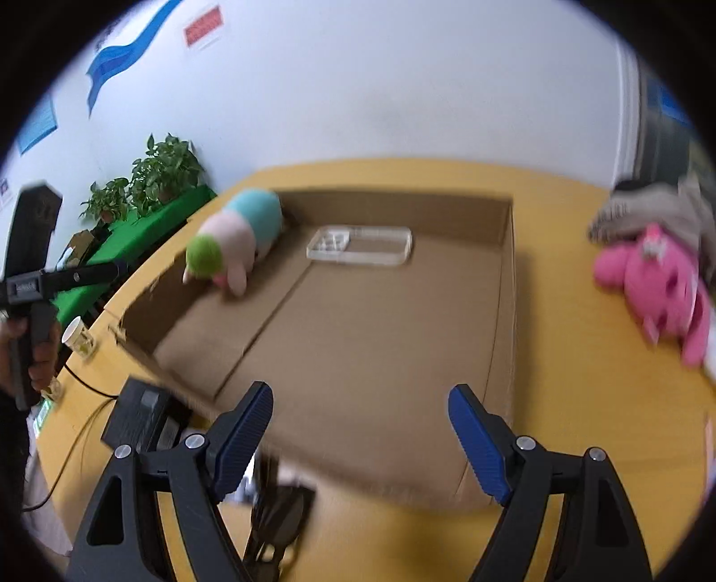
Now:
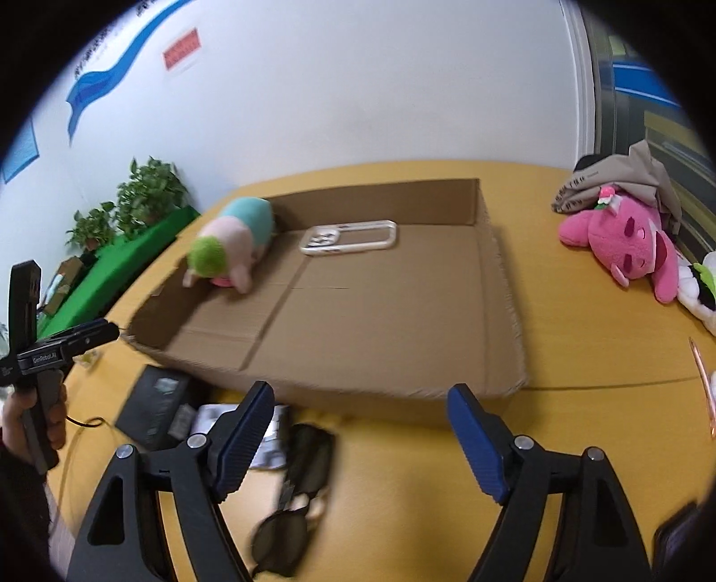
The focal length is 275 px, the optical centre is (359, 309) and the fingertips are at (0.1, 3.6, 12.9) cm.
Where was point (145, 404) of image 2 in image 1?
[128, 420]
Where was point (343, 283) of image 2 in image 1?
[347, 300]
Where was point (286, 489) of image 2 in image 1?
[257, 538]
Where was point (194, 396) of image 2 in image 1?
[175, 416]
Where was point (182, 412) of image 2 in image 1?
[169, 427]
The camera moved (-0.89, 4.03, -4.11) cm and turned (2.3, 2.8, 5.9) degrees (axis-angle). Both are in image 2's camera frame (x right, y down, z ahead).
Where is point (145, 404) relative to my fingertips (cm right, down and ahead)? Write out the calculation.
Same point in image 1: (128, 420)
Lens distortion: too large to triangulate
Estimated depth ≈ 22.1 cm
Right of the camera ≈ -23.6 cm
Down from the camera ≈ 10.5 cm
Offset = (right, down, depth) - fingertips = (-23.6, 10.5, 22.1) - (0.1, 3.6, 12.9) = (-23.7, 6.9, 9.2) cm
Is that point where the fingertips would close? no
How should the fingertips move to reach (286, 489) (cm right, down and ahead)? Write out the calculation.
Same point in image 1: (257, 538)
Lens distortion: too large to triangulate
Estimated depth ≈ 17.7 cm
Right of the camera ≈ -5.8 cm
Down from the camera ≈ 14.2 cm
Offset = (right, down, depth) - fingertips = (-5.8, 14.2, 17.7) - (0.1, 3.6, 12.9) = (-5.9, 10.6, 4.8) cm
Is that point where the fingertips would close? no
